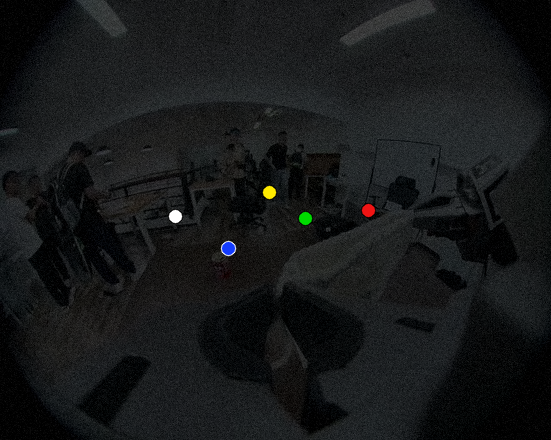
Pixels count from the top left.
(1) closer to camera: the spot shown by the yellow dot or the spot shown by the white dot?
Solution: The spot shown by the white dot.
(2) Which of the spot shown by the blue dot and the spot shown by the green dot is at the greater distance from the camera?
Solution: The spot shown by the green dot.
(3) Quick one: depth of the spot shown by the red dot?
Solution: 2.60 meters.
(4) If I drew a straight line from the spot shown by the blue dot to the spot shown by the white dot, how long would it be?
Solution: 2.65 meters.
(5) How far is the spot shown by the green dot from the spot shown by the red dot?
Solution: 1.50 meters.
